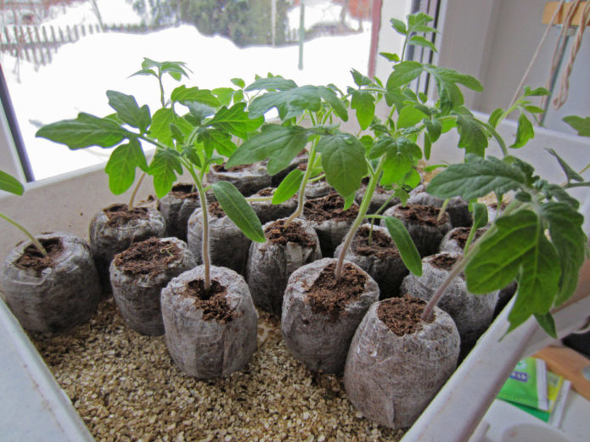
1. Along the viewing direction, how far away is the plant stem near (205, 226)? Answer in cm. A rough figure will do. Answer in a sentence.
Looking through the camera, the plant stem near (205, 226) is about 22 centimeters away.
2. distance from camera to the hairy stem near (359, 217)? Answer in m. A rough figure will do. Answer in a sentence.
Relative to the camera, the hairy stem near (359, 217) sits at a depth of 0.21 meters.
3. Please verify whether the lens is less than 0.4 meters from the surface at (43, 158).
yes
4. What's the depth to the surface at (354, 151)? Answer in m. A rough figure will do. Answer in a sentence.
Along the camera's viewing axis, the surface at (354, 151) is 0.16 meters out.
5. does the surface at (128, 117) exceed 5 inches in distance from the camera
yes
